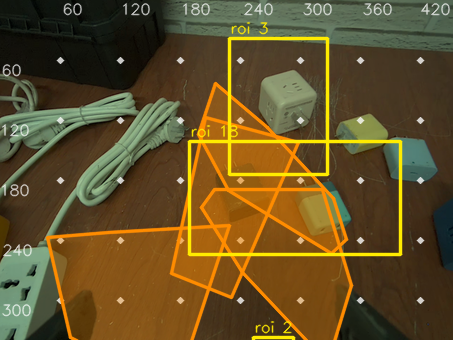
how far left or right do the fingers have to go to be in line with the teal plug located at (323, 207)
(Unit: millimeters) right: 110 millimetres
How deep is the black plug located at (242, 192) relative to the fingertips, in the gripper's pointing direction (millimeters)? 163 millimetres
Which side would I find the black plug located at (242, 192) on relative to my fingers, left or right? right
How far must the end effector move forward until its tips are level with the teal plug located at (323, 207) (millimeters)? 150 millimetres
